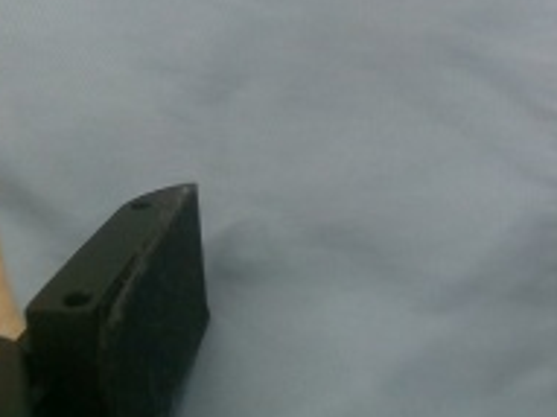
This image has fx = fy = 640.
sensor-to-spot at pixel (336,16) distance: 5.3in.
the spot at pixel (328,56) to the spot at pixel (106,156) straight line: 1.9in.
camera-to-spot at pixel (74,86) distance: 5.3in.
which nearer the spot at pixel (453,217) vs the spot at pixel (345,80): The spot at pixel (453,217).
depth of the spot at pixel (328,56): 5.1in.
camera depth of the spot at pixel (106,156): 4.8in.
